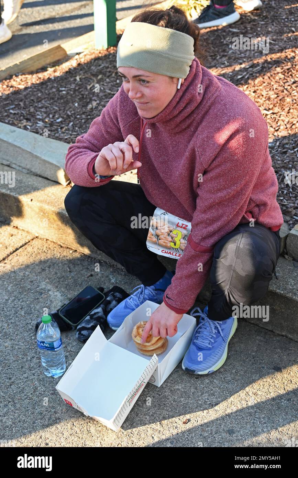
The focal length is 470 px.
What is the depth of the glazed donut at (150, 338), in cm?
259.4
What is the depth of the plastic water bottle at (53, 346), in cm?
260.2
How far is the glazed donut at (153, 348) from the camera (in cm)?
260.7
